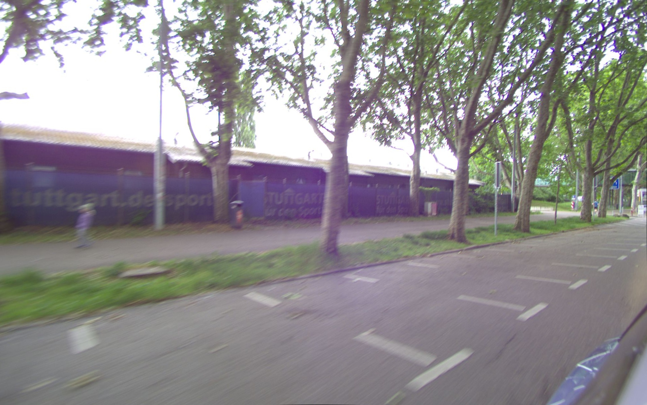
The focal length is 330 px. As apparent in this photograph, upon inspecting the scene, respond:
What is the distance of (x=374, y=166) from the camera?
106ft

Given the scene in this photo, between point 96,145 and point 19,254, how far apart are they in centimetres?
979

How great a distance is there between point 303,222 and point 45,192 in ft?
33.5

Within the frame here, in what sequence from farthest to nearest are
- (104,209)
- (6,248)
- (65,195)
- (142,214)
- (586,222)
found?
(586,222) → (142,214) → (104,209) → (65,195) → (6,248)

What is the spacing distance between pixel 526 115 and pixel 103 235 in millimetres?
43859

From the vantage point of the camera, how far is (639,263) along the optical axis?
819 centimetres

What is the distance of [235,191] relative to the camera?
1609cm

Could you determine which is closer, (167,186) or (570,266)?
(570,266)

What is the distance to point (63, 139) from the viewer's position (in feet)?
53.2

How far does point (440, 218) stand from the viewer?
2275 centimetres

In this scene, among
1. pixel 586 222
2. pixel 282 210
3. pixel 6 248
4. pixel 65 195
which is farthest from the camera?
pixel 586 222

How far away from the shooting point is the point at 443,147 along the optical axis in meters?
41.9

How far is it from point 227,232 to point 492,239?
1103 cm

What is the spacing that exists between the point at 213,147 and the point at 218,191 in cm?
179

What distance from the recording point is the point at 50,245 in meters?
9.05

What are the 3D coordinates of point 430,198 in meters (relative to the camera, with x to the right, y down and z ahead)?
(8.88, 0.00, 26.79)

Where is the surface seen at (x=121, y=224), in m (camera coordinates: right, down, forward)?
(-7.63, 0.95, 12.90)

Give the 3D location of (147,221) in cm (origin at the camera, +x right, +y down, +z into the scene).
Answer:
(-698, 88, 1356)

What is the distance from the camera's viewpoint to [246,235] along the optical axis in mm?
12273

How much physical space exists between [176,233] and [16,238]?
170 inches

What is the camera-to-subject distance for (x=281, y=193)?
1778cm

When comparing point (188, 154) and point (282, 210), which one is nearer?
point (282, 210)

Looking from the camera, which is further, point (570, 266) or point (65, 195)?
point (65, 195)
